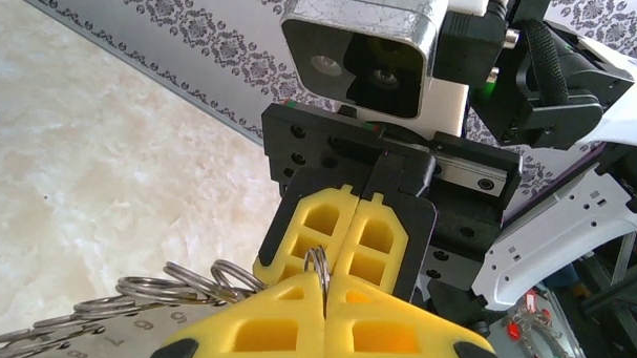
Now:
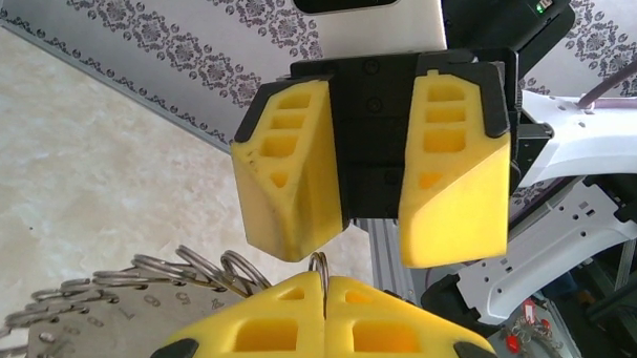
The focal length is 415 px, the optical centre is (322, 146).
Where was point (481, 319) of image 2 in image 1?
[488, 306]
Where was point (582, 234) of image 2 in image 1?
[593, 224]
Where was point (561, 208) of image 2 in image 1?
[572, 197]
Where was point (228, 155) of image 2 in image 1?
[238, 134]
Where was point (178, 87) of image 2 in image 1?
[190, 64]
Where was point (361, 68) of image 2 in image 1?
moved
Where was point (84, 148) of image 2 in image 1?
[97, 120]
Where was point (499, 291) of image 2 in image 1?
[506, 279]
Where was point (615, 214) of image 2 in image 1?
[627, 205]
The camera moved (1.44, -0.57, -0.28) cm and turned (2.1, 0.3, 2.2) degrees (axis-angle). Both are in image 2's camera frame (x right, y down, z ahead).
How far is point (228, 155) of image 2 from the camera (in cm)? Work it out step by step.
In image 1: (238, 134)
Lens distortion: small
Corrected for the turn = (238, 134) rotated by (-2.1, -0.3, -2.2) degrees = (236, 152)
Shift in x = 236 − 228 = 8 px, too small to triangulate
Depth ≈ 67.4 cm
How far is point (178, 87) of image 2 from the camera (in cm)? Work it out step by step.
In image 1: (190, 64)
Lens distortion: small
Corrected for the turn = (190, 64) rotated by (-2.1, -0.3, -2.2) degrees = (186, 85)
Shift in x = 186 − 178 = 8 px, too small to triangulate
Depth ≈ 71.8 cm
